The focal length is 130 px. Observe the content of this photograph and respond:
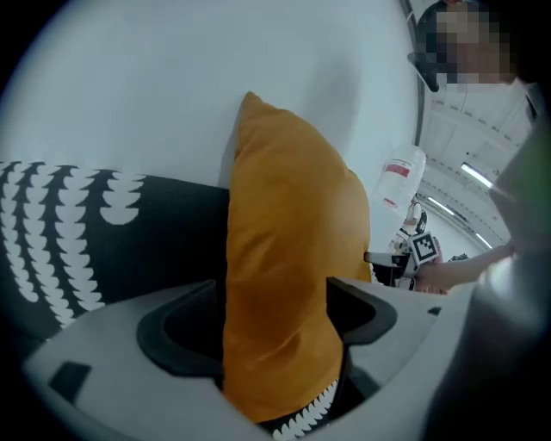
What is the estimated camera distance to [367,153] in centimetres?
47.6

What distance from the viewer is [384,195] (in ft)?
2.37

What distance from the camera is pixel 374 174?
66.1 cm

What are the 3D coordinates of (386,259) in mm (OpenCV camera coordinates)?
(258, 99, 231)

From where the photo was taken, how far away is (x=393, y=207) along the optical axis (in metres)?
0.67

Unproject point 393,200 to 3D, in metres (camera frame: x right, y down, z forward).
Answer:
(0.804, -0.109, 0.679)

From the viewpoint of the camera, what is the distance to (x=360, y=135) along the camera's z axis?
38.5 centimetres

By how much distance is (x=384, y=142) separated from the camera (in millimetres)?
546

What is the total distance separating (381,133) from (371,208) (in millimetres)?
474

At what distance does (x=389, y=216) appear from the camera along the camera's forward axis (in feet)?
2.17

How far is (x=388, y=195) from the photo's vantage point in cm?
70.0

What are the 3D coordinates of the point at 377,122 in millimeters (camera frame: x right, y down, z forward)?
(463, -420, 407)

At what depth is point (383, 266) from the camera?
0.23m
